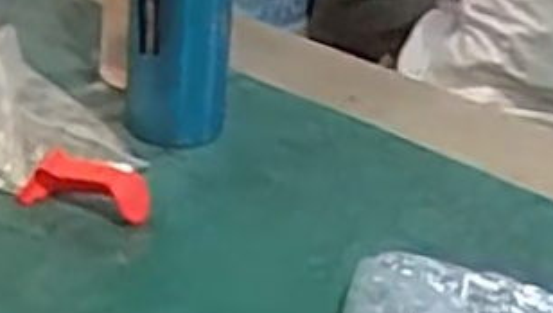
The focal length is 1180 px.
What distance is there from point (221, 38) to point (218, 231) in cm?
13.4

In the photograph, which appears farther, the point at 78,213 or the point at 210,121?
the point at 210,121

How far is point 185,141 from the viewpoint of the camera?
2.858 ft

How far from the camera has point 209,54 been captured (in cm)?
82.8

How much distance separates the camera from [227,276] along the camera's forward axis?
0.757 meters

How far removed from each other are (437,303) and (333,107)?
0.982 ft

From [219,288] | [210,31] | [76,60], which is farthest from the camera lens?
[76,60]

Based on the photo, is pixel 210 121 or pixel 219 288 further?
pixel 210 121

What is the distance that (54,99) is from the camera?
2.768 feet

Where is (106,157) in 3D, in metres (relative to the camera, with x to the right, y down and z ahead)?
(-0.116, 0.001, 0.808)

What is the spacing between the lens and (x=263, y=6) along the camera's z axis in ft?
5.466

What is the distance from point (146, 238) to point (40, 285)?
0.286 feet

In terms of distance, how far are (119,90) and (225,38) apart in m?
0.114

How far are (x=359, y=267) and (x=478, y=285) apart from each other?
0.079 meters

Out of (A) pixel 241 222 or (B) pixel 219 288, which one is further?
(A) pixel 241 222

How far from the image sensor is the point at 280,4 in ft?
5.608

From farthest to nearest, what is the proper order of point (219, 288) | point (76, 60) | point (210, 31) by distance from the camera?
1. point (76, 60)
2. point (210, 31)
3. point (219, 288)

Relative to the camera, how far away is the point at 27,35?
0.925 m

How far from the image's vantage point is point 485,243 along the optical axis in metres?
0.888

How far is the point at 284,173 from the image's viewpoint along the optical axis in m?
0.873

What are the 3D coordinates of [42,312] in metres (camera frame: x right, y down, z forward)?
(-0.135, 0.090, 0.687)

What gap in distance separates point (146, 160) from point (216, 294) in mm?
160

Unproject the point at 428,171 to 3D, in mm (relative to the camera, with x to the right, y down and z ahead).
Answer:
(122, 12, 948)
